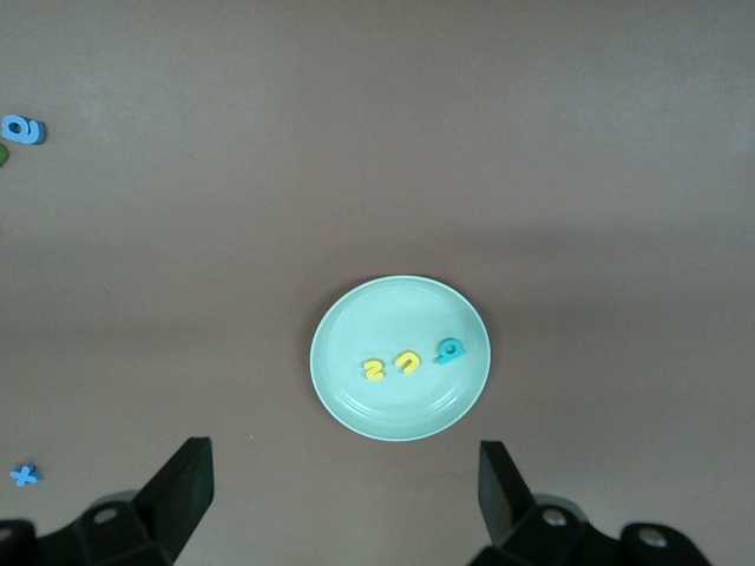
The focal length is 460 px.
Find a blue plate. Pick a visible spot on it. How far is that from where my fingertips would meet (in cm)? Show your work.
Where the fingertips would meet: pixel (350, 451), depth ≈ 16.4 cm
Blue plate: pixel (399, 356), depth ≈ 51.7 cm
Ahead = object depth − fingertip depth = 51.7 − 16.4 = 35.3 cm
Right of the fingertips ≈ 3.2 cm
Down from the fingertips ≈ 2.1 cm
Distance = √(ahead² + right² + down²) = √(35.3² + 3.2² + 2.1²) = 35.5 cm
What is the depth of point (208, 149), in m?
0.454
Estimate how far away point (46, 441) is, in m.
0.533
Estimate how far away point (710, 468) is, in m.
0.580
